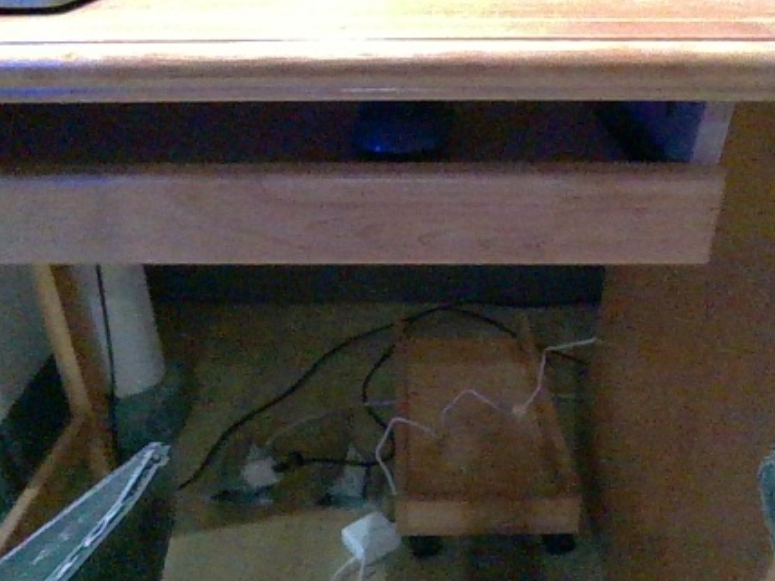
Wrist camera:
1. how far is the mouse seen at x=400, y=132 in front of gripper along the direction its pointing
[cm] Round it. Number only.
28
2. The mouse seen at x=400, y=132, relative to the gripper: left side or right side?
left
